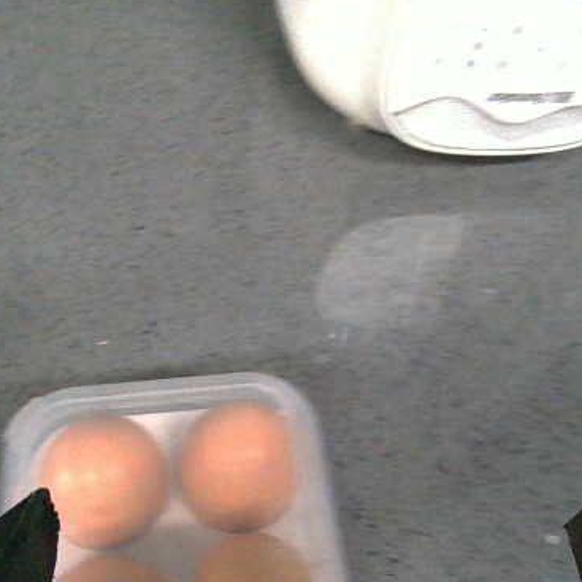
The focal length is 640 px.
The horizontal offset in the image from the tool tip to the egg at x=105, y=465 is 55 millimeters to the left.
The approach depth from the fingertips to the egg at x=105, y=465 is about 77 millimeters.
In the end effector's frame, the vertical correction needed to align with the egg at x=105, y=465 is 49 millimeters down.
